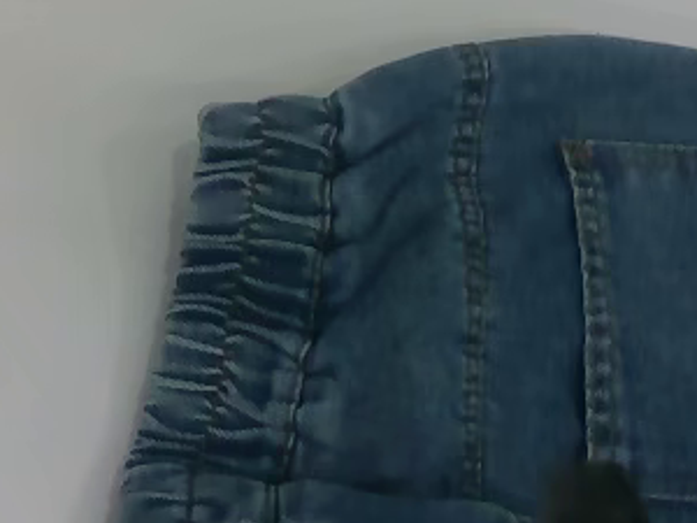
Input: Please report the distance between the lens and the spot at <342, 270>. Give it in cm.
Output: 41.2 cm
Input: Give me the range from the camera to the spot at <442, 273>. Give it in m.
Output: 0.426 m
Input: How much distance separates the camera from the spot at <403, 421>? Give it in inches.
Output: 15.7 in
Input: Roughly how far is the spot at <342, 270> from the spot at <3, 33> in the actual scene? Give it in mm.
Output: 129 mm
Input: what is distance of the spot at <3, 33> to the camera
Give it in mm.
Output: 438 mm
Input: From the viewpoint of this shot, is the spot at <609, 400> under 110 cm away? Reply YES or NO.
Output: YES
